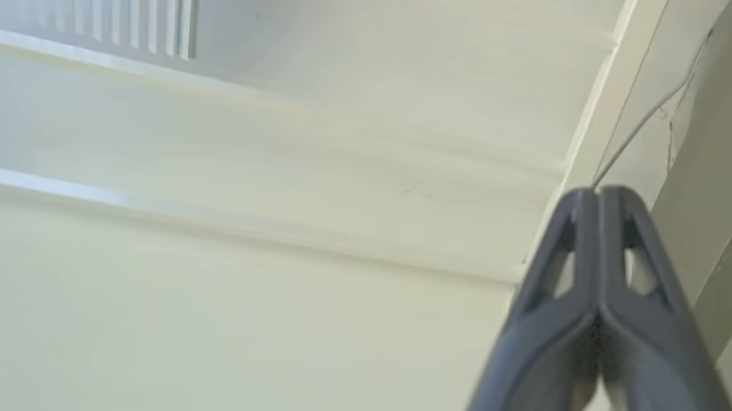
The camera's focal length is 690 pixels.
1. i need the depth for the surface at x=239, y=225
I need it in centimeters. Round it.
approximately 103 cm
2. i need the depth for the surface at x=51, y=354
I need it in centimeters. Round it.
approximately 102 cm
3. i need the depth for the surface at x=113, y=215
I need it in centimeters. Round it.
approximately 106 cm
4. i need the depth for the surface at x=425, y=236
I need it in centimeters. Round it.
approximately 105 cm
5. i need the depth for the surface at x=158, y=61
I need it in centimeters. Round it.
approximately 106 cm
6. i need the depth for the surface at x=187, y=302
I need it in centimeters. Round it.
approximately 104 cm
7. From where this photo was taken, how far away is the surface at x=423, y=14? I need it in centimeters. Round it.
approximately 101 cm
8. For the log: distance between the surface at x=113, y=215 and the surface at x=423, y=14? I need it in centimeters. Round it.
approximately 50 cm
